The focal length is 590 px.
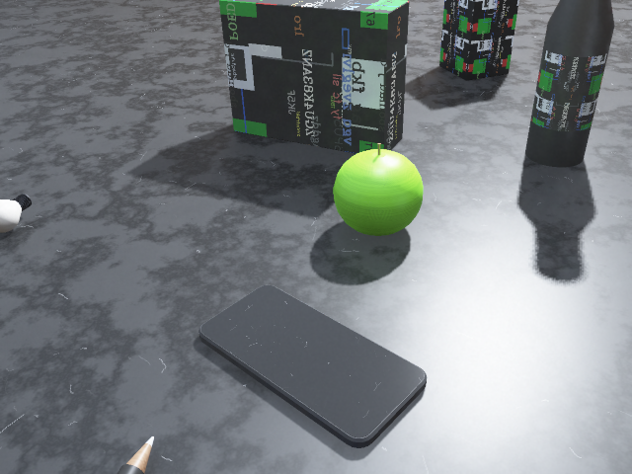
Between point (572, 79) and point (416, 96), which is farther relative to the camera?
point (416, 96)

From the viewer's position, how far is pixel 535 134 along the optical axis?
0.62 metres

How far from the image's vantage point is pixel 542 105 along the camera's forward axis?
23.73 inches

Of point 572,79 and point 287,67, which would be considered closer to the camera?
point 572,79

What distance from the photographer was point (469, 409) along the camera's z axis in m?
0.36

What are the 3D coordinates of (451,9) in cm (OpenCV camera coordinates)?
(19.6, -32.8, 85.5)

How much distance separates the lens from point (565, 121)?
0.59 m

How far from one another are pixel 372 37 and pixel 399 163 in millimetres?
169

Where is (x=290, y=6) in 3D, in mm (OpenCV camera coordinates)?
(-26, -237, 612)

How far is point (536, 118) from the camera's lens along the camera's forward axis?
616 millimetres

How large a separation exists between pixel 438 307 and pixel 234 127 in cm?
39.2

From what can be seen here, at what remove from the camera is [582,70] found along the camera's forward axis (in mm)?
566

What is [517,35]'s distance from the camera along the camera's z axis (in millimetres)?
1055

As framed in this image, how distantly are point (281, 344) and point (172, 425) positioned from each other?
0.09 meters

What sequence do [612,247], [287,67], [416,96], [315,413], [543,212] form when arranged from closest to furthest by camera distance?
[315,413] → [612,247] → [543,212] → [287,67] → [416,96]

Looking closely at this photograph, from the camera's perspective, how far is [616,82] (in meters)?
0.83

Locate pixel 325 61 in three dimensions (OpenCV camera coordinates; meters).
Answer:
(0.010, -0.184, 0.625)

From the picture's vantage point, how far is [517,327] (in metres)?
0.42

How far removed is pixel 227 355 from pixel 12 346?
0.16 metres

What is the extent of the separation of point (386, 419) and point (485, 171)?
1.156 feet

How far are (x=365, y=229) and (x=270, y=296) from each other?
10.7 centimetres

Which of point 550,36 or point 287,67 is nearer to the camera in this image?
point 550,36

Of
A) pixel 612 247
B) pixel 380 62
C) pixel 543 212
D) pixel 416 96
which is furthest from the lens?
pixel 416 96
